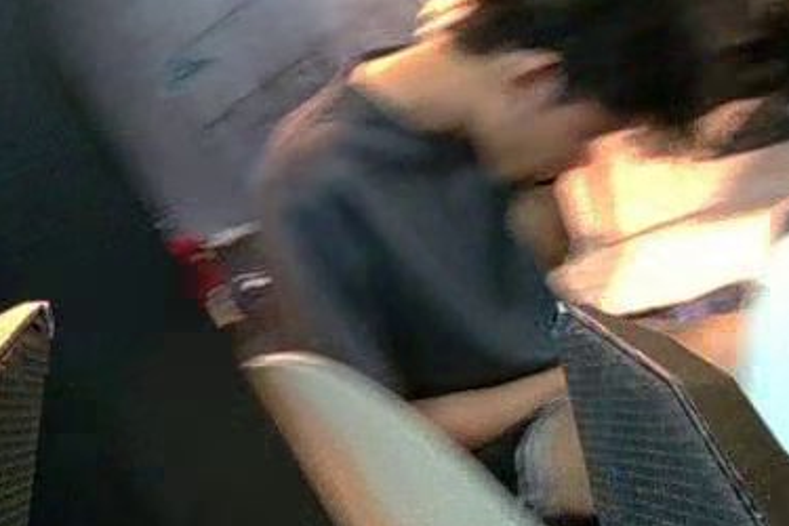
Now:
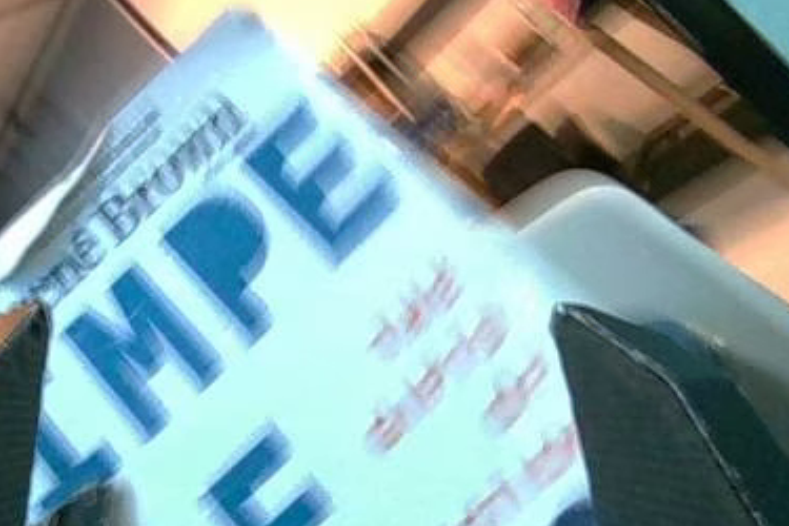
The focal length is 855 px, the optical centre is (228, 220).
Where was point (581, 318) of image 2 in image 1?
on the gripper
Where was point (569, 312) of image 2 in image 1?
on the gripper
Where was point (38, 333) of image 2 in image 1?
on the gripper
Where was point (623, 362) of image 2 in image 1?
on the gripper
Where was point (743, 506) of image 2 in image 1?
on the gripper
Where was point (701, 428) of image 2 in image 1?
on the gripper
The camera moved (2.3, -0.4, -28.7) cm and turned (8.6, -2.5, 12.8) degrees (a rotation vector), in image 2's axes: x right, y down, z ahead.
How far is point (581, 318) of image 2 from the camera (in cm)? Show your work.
Match in image 1: it moves with the camera, so can't triangulate
Depth ≈ 10.4 cm
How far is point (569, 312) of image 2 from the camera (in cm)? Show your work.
Match in image 1: it moves with the camera, so can't triangulate
Depth ≈ 10.8 cm
